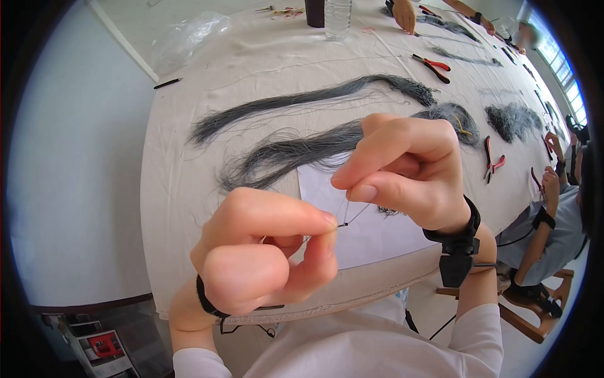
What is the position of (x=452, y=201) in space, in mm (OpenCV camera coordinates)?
(97, 7, 96)

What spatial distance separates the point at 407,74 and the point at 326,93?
225 millimetres

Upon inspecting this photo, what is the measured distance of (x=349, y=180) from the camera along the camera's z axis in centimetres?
9.0

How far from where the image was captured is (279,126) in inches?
13.19

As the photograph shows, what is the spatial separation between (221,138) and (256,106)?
0.093 m

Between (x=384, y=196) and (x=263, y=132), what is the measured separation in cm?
28.7

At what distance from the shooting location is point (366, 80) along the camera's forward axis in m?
0.339

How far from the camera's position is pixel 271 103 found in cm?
34.7

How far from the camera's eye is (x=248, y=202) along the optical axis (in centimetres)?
6.8

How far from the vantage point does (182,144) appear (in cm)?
34.2

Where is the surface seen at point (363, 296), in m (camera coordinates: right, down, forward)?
(0.095, 0.163, 0.251)

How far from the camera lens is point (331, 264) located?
0.097 m

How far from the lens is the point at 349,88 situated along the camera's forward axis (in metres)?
0.335

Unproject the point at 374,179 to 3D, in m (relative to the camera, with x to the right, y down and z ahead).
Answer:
(0.035, -0.005, 0.088)

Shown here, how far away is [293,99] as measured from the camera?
344 millimetres
